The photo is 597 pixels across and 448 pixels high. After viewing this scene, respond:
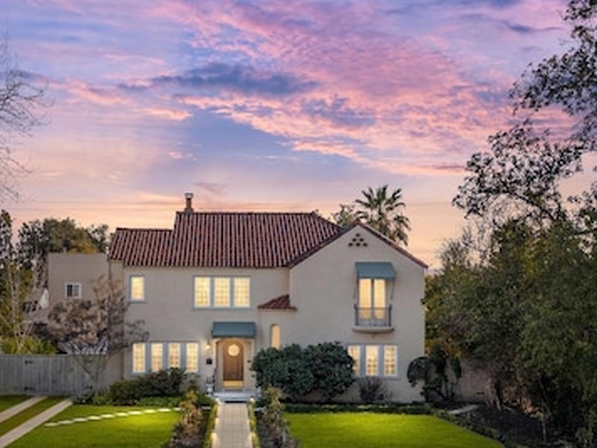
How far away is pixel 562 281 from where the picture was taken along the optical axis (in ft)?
66.6

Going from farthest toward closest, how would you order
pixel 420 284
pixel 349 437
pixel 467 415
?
pixel 420 284 → pixel 467 415 → pixel 349 437

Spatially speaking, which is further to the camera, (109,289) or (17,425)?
(109,289)

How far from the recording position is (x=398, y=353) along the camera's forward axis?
33.6 meters

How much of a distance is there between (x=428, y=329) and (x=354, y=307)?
549 centimetres

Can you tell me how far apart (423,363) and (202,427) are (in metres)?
11.8

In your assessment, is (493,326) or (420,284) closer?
(493,326)

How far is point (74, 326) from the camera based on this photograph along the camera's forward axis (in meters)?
31.0

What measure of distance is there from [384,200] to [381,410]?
1243 inches

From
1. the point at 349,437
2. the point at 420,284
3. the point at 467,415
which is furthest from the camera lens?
the point at 420,284

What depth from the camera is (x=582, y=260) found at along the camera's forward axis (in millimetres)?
20112

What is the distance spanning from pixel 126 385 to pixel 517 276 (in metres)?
14.9

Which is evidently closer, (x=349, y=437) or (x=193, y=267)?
(x=349, y=437)

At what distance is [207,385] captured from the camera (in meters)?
32.9

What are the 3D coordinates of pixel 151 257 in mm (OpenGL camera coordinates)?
(-6037, -1382, -33740)

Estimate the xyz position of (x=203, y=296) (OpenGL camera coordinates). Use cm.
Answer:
(-389, -296, -3369)

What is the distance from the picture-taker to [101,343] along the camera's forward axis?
109ft

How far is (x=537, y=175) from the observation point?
28516mm

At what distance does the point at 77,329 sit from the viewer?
1219 inches

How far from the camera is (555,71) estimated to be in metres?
27.7

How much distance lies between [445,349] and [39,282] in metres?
37.5

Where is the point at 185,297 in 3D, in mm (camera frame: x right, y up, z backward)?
(-4631, -3019, -33511)

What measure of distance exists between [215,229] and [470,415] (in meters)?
13.6
